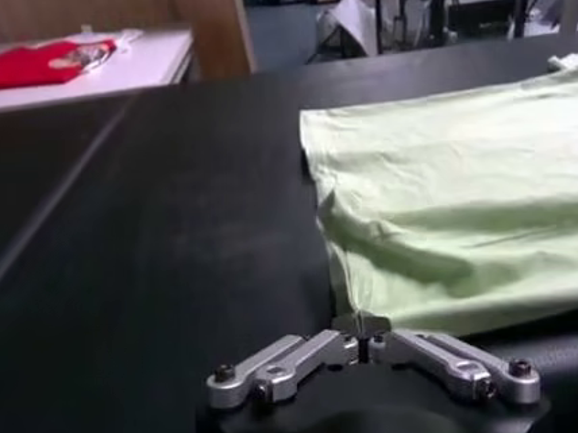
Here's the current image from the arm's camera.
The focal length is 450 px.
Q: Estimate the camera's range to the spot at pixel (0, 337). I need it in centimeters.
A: That's 28.6cm.
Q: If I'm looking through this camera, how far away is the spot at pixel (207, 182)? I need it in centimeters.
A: Roughly 41.4cm.
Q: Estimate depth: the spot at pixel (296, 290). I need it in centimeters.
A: It's about 27.5cm away.
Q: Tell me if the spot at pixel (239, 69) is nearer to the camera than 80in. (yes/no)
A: yes
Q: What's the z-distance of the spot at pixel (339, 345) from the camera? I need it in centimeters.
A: About 20.1cm from the camera.
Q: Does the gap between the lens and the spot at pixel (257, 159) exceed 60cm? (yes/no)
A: no
